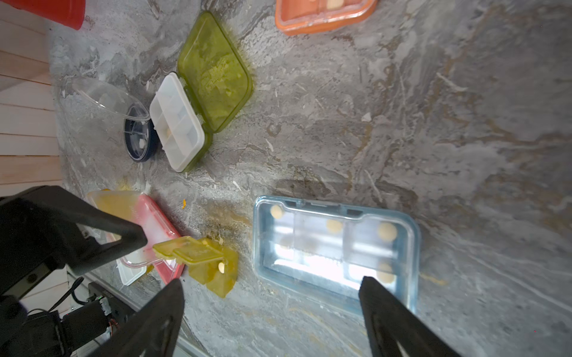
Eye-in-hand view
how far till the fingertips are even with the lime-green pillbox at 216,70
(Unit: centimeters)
approximately 16.9 centimeters
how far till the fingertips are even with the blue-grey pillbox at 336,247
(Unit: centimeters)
approximately 5.0 centimeters
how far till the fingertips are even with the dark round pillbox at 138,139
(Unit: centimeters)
approximately 19.6 centimeters
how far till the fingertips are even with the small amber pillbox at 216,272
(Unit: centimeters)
approximately 8.0 centimeters
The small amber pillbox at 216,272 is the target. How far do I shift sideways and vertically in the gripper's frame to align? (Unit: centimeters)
left by 6.1 centimeters, down by 8.6 centimeters
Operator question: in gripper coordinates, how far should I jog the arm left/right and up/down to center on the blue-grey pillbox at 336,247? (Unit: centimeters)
right by 4.6 centimeters, down by 2.4 centimeters
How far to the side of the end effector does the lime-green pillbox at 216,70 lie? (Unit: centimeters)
left by 6.3 centimeters
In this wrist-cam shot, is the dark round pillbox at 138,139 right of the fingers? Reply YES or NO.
NO
